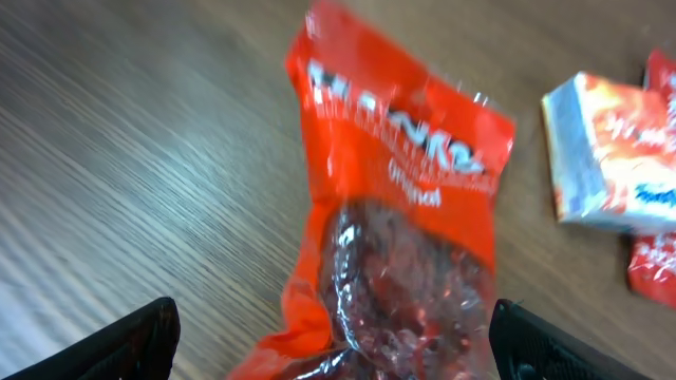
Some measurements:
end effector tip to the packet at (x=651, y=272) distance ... 17.5cm.
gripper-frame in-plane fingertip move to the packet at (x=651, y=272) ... Right by 15.7cm / down by 3.7cm.
